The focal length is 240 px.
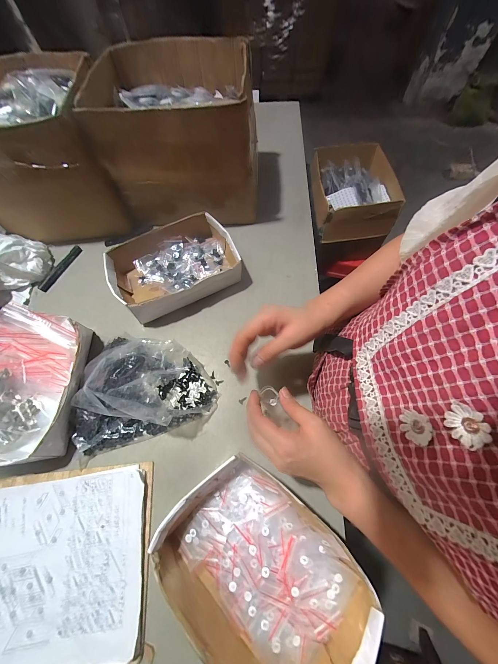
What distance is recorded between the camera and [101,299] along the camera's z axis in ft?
1.694

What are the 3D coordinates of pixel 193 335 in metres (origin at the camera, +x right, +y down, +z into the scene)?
(-0.112, 0.008, 0.488)

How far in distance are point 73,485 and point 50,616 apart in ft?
0.473

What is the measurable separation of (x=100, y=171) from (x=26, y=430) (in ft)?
1.656

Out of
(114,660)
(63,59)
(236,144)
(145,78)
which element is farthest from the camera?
(145,78)

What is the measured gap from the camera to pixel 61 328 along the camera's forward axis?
1.356 feet

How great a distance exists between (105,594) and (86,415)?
23.8 centimetres

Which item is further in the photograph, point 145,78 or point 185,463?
point 145,78

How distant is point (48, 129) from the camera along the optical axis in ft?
1.342

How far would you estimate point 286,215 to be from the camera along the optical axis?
63.2cm

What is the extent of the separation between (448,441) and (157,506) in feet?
1.251

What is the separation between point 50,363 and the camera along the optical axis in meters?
0.411

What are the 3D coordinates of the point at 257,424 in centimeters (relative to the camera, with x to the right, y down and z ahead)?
(1.1, 11.4, 29.7)

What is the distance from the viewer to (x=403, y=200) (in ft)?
2.406

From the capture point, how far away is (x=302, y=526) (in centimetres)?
33.4

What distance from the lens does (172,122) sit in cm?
41.2

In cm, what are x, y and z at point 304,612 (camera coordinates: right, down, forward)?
(7.0, 35.5, 30.5)

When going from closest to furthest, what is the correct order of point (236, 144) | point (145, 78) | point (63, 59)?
point (236, 144)
point (63, 59)
point (145, 78)

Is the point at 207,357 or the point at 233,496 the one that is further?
the point at 207,357

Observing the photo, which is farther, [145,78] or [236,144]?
[145,78]

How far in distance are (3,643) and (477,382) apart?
0.592m

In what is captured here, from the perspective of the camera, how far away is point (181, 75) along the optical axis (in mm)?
610

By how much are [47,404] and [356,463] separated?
486mm
